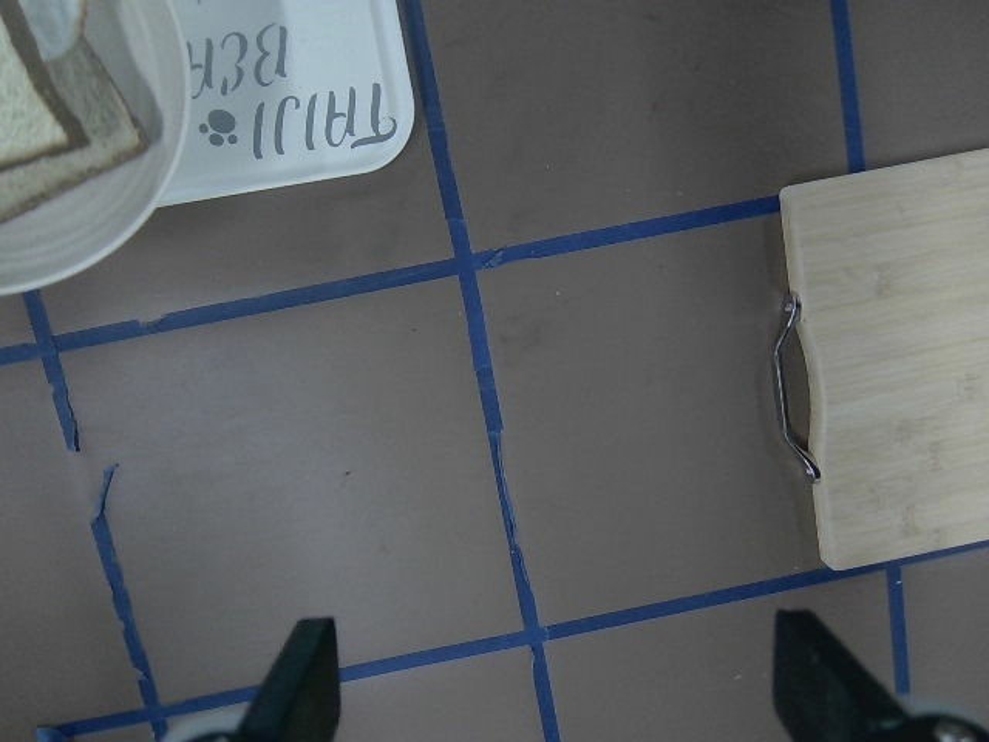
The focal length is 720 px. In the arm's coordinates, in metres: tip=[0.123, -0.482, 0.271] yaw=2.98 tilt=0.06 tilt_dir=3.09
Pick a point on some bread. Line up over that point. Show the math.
Bread: pixel (39, 124)
Where the gripper would land: (493, 419)
Gap right in the image ≈ -0.199 m
Gap up in the image ≈ 0.154 m
Image right, in the arm's axes = (cos(yaw), sin(yaw)) = (cos(2.98), sin(2.98)) = (-0.987, 0.161)
Image up, in the arm's axes = (-sin(yaw), cos(yaw)) = (-0.161, -0.987)
Move = gap right × image right + gap up × image up = -0.199 × (-0.987, 0.161) + 0.154 × (-0.161, -0.987) = (0.172, -0.184) m
Goal = tip + move = (0.123, -0.482) + (0.172, -0.184) = (0.295, -0.666) m
Distance to move = √(0.172² + (-0.184)²) = 0.252 m
Lined up before moving (within 0.02 m)? 0.252 ≥ 0.02, so no
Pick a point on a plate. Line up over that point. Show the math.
Plate: pixel (73, 231)
Where the gripper would land: (493, 419)
Gap right in the image ≈ -0.215 m
Gap up in the image ≈ 0.113 m
Image right, in the arm's axes = (cos(yaw), sin(yaw)) = (cos(2.98), sin(2.98)) = (-0.987, 0.161)
Image up, in the arm's axes = (-sin(yaw), cos(yaw)) = (-0.161, -0.987)
Move = gap right × image right + gap up × image up = -0.215 × (-0.987, 0.161) + 0.113 × (-0.161, -0.987) = (0.194, -0.146) m
Goal = tip + move = (0.123, -0.482) + (0.194, -0.146) = (0.317, -0.628) m
Distance to move = √(0.194² + (-0.146)²) = 0.243 m
Lined up before moving (within 0.02 m)? 0.243 ≥ 0.02, so no
